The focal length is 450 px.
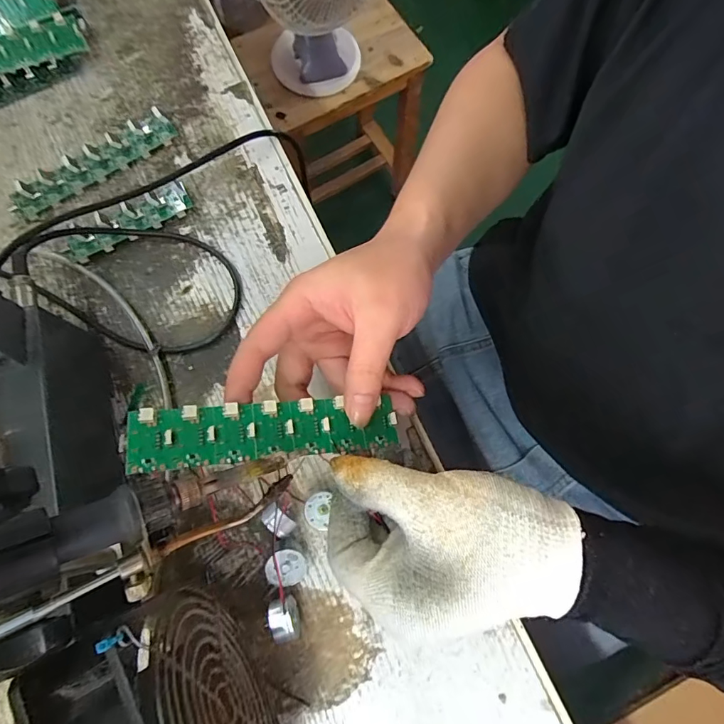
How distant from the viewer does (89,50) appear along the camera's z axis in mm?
382

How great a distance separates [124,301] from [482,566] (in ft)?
0.96

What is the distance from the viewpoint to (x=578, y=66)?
28.6 cm

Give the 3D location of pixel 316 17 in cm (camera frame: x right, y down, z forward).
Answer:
(-6.2, -46.5, 60.6)

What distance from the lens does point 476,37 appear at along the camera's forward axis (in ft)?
5.05

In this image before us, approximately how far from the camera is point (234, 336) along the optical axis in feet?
1.07

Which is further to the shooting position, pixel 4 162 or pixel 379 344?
pixel 4 162

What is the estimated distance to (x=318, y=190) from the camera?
1027 mm

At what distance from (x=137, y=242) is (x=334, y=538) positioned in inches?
10.52

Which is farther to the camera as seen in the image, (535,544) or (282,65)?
(282,65)

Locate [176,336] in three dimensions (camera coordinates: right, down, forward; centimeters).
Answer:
(-13.5, -1.8, 32.5)

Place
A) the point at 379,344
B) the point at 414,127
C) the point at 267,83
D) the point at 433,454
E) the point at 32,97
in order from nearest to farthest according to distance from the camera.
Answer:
the point at 379,344 → the point at 433,454 → the point at 32,97 → the point at 267,83 → the point at 414,127

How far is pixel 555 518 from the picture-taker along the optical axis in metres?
0.20

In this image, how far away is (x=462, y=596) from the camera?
0.19m

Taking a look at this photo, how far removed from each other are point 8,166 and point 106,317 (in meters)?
0.16

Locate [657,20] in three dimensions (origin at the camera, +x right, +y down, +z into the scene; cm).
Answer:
(14.8, -17.1, 22.5)

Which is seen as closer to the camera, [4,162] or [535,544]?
[535,544]

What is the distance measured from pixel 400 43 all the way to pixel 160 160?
23.96 inches

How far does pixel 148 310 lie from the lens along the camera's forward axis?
0.33 meters

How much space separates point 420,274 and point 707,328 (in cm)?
16.2

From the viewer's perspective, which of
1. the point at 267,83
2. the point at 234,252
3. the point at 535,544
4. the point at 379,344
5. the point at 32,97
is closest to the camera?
the point at 535,544

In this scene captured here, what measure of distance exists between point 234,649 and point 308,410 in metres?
0.14

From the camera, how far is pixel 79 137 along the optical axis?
0.37 metres
